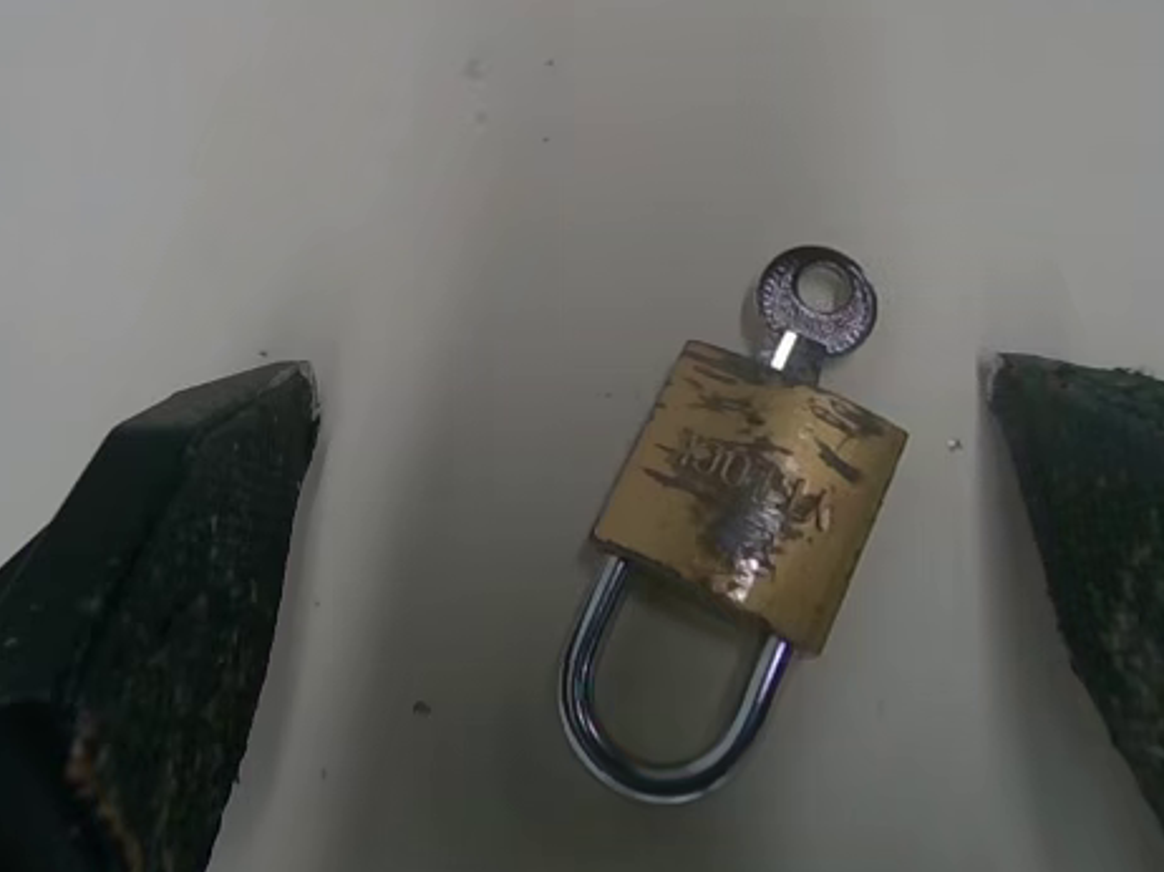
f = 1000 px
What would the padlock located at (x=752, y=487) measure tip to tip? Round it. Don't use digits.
six centimetres

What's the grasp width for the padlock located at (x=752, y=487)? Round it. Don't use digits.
two centimetres

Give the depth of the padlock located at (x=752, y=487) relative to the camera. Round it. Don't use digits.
nine centimetres

